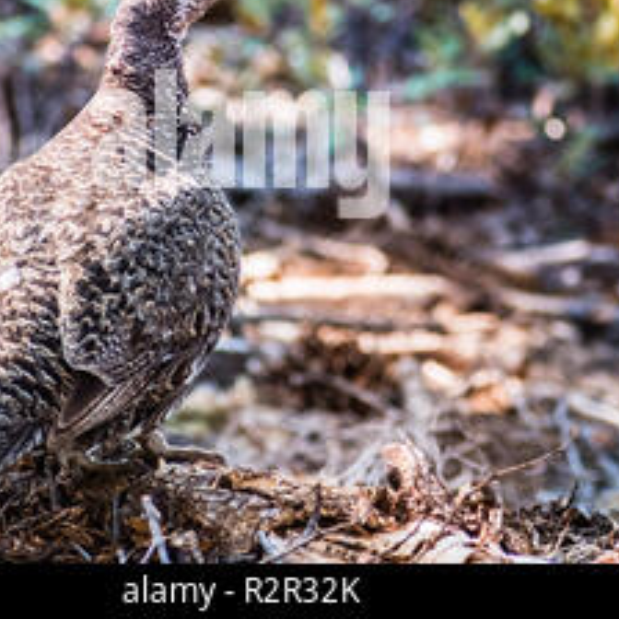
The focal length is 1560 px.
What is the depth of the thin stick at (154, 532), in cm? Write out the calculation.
Endpoints: (152, 496), (156, 559)
Physical size ≈ 15.9 cm
Size in the image = √((156 − 152)² + (559 − 496)²) = 63 px
Distance = focal length × physical size / size in the image = 1560 × 15.9 / 63 = 393.7 cm
